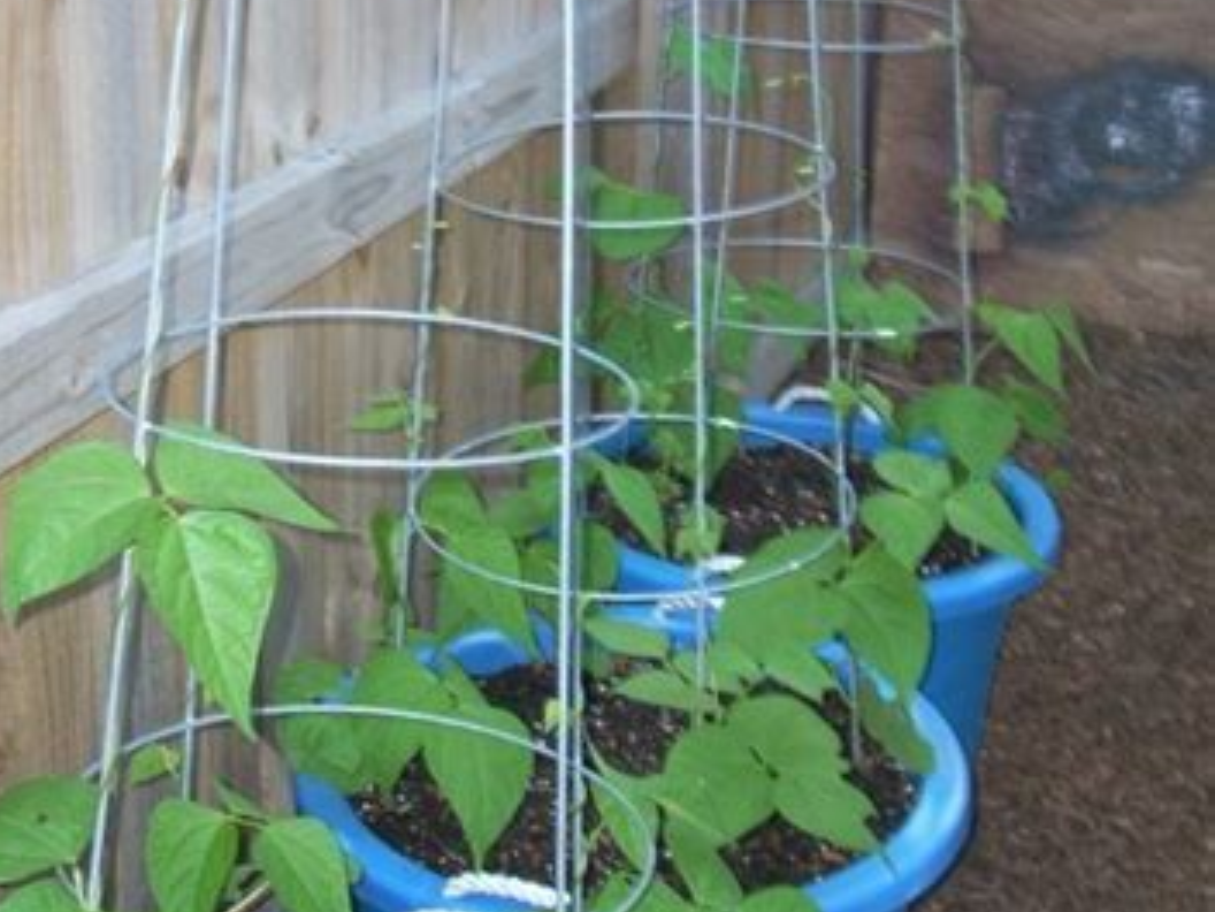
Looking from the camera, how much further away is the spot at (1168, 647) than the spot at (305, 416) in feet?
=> 2.8
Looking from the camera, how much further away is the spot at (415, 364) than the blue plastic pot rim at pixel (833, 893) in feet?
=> 1.1
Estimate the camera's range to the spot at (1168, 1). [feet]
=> 13.2
